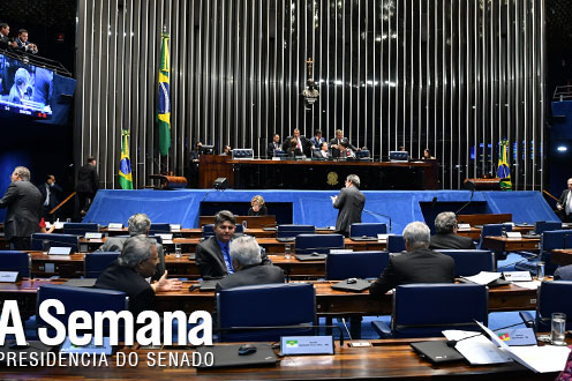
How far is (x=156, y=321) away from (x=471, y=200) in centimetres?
917

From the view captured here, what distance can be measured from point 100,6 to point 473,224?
10.3 meters

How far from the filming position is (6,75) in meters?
10.3

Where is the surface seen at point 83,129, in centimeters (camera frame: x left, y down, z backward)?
(481, -145, -1264)

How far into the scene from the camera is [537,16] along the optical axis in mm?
14656

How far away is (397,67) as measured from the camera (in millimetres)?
15801

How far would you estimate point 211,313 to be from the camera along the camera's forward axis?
10.9 ft

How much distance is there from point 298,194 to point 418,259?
275 inches

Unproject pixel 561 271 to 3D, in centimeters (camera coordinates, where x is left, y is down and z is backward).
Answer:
(-170, 50, -310)

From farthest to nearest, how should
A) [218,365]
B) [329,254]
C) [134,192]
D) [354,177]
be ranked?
1. [134,192]
2. [354,177]
3. [329,254]
4. [218,365]

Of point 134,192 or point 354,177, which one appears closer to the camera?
point 354,177

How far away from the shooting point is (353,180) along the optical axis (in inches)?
287

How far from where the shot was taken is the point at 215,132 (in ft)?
49.7

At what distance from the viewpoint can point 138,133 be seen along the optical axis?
13.7 metres

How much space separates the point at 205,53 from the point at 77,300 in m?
13.3

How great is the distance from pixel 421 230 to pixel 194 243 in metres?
2.95

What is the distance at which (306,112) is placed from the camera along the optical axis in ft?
51.8

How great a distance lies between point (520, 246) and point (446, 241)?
7.73ft

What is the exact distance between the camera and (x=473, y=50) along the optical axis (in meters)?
15.4

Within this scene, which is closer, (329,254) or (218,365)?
(218,365)

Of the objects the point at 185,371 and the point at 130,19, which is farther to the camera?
the point at 130,19

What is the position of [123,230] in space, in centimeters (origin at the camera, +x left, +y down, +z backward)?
(209, 51, -684)

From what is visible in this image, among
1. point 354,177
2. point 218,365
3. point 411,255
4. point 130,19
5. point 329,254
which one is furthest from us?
point 130,19
